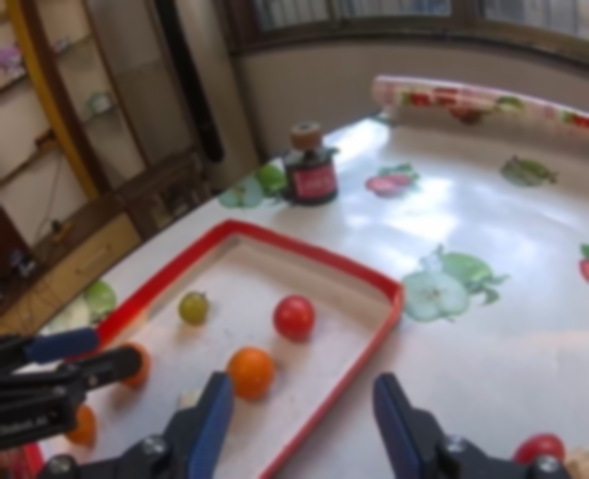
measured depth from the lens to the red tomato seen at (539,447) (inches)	5
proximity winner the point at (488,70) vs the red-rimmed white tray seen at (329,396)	red-rimmed white tray seen at (329,396)
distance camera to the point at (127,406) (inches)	9
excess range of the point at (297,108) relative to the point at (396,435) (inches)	69
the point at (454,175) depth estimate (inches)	15
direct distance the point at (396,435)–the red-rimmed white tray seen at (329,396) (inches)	4
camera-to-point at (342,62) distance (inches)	57
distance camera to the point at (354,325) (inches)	10
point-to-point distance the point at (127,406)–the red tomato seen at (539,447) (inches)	11
